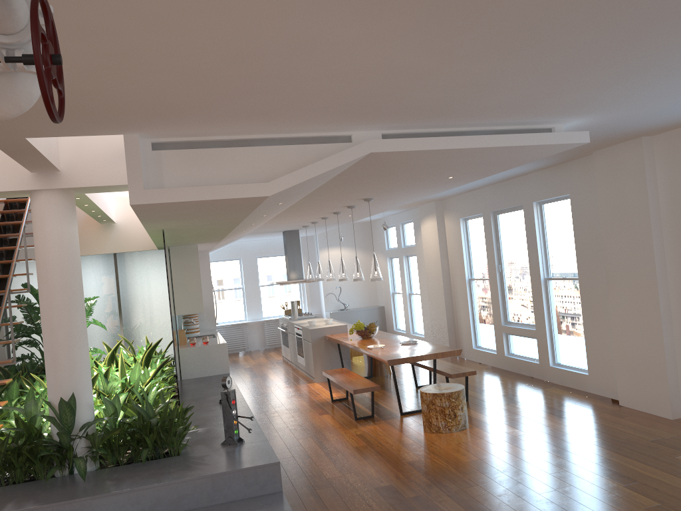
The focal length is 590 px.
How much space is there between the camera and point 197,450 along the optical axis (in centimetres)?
482

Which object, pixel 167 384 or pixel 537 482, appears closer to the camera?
pixel 537 482

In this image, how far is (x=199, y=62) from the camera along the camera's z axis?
2570 millimetres

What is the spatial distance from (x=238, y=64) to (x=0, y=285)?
514 cm

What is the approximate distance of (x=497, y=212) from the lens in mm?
8617

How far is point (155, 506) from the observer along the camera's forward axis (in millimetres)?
4105

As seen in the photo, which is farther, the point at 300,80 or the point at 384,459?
the point at 384,459

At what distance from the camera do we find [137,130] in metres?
3.61

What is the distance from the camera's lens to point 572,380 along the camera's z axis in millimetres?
7190

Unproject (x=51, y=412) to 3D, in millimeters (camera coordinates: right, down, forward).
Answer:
(-2245, 1217, 4582)

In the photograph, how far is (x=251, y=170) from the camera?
4008 mm

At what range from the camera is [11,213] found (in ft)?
24.0

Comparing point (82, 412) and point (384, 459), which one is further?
point (384, 459)

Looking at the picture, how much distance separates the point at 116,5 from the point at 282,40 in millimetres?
681

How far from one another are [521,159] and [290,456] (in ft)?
11.3

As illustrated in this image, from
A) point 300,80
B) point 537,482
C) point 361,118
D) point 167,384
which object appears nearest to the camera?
point 300,80

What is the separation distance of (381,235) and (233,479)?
9.46 meters

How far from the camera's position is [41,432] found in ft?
14.9

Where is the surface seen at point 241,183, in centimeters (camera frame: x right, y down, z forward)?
(-67, -48, 399)

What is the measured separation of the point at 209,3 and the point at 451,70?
1.43 meters

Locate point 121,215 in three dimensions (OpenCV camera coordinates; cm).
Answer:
(-325, -59, 876)

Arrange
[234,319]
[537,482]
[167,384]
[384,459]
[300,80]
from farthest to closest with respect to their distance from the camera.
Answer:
[234,319] > [167,384] > [384,459] > [537,482] > [300,80]

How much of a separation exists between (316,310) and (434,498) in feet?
32.1
